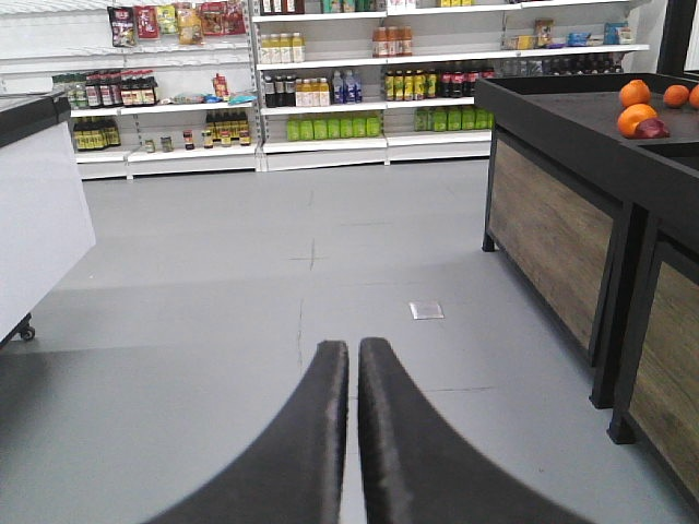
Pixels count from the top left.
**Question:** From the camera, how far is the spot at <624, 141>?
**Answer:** 3.9 feet

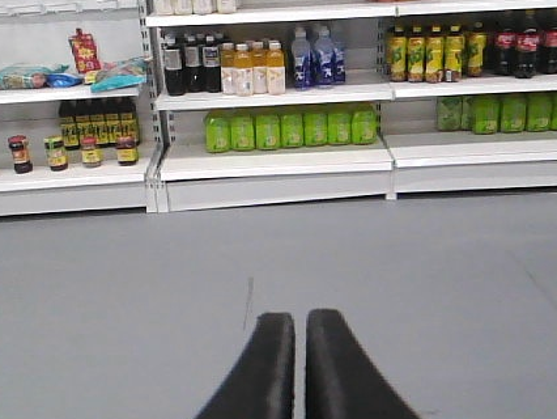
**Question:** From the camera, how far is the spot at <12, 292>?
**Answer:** 6.5 feet

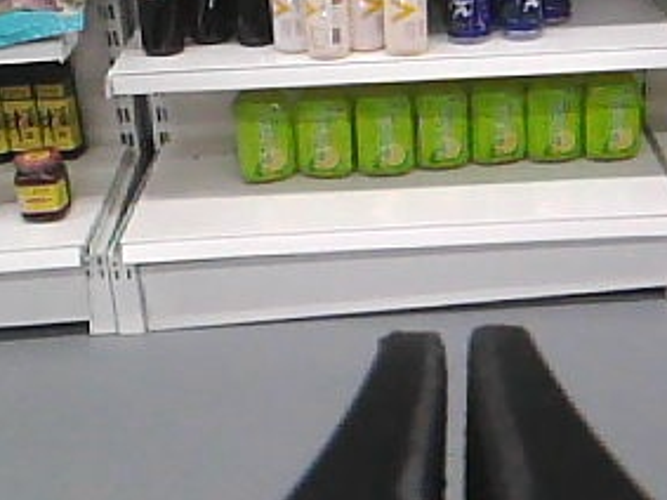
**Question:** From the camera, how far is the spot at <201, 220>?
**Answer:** 5.8 feet

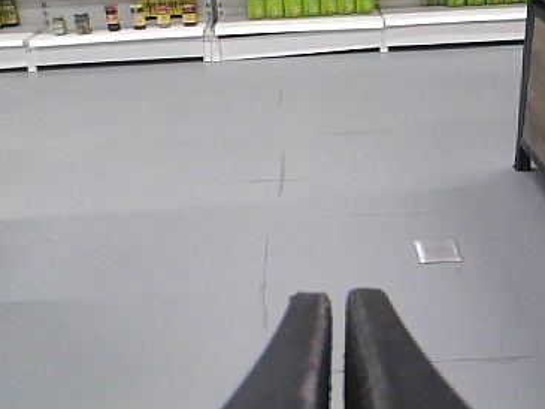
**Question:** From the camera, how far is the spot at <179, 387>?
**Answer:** 5.3 feet

